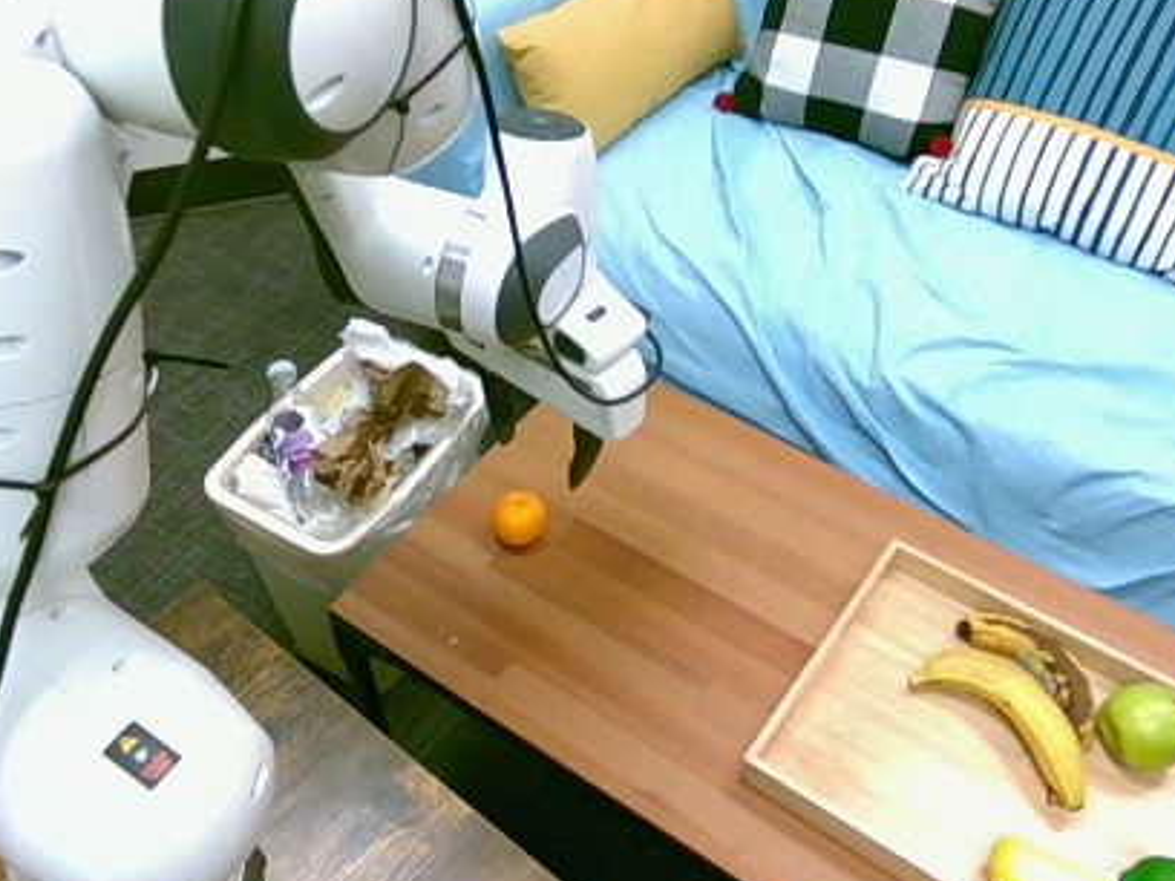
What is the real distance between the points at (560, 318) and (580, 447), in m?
0.20
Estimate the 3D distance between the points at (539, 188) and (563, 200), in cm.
2.2
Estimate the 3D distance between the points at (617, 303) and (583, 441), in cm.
13.9
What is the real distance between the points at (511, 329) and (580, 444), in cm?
23.5
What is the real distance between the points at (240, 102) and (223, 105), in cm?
0.7
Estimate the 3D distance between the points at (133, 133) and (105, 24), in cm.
3.8
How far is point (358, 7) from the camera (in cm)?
38.9
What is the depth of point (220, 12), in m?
0.38
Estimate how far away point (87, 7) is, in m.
0.40
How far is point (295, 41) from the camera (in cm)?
37.9
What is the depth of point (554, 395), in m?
0.98
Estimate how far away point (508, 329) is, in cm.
79.4
